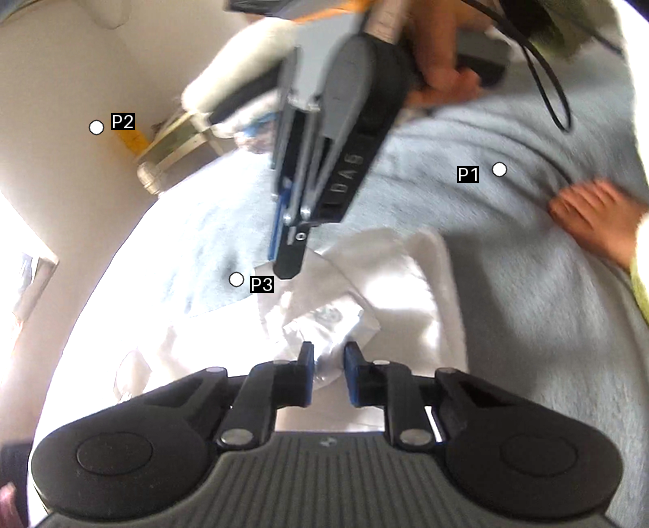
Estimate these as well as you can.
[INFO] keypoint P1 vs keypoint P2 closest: keypoint P1
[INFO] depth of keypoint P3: 31.7 centimetres
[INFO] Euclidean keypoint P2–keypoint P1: 187.1 centimetres
